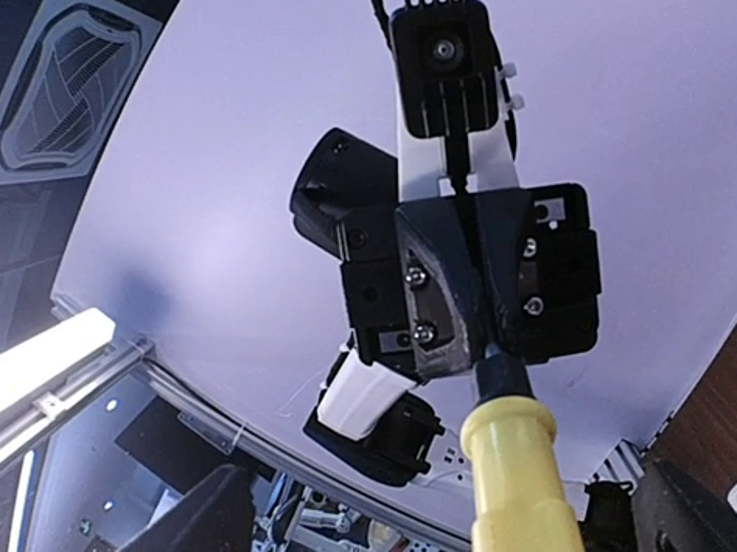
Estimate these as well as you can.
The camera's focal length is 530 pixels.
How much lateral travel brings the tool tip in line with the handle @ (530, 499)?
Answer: right: 1.3 cm
